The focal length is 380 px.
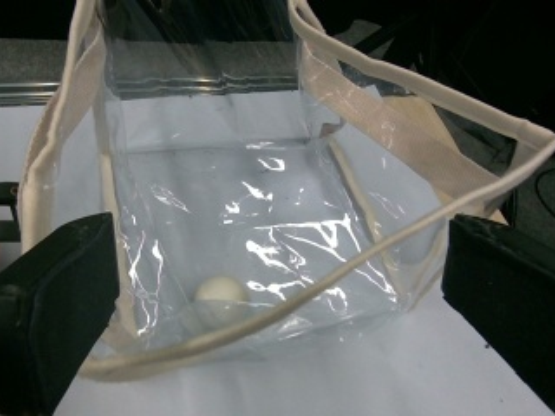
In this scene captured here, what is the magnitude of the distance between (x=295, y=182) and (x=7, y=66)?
1324mm

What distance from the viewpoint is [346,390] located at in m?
0.302

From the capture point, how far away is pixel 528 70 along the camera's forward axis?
1.287 m

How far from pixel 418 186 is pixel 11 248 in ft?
1.316

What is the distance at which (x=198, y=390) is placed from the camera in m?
0.274

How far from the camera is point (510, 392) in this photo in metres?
0.336

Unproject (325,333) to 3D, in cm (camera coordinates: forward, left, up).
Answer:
(32.0, -4.0, -10.6)

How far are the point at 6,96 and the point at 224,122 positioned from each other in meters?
1.145

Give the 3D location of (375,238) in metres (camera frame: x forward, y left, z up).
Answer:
(0.377, -0.095, -0.030)

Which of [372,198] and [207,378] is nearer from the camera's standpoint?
[207,378]

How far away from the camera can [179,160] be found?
369 mm

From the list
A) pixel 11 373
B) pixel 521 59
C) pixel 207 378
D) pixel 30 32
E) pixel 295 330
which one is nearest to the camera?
pixel 11 373

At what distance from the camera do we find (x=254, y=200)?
368mm

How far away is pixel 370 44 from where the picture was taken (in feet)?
4.355

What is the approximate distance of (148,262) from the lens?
12.19 inches

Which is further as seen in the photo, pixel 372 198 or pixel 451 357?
pixel 372 198

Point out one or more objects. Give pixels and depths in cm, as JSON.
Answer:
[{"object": "ball", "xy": [219, 292], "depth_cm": 28.7}, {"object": "bag", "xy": [229, 227], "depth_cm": 34.7}]

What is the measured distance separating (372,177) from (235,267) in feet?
0.612
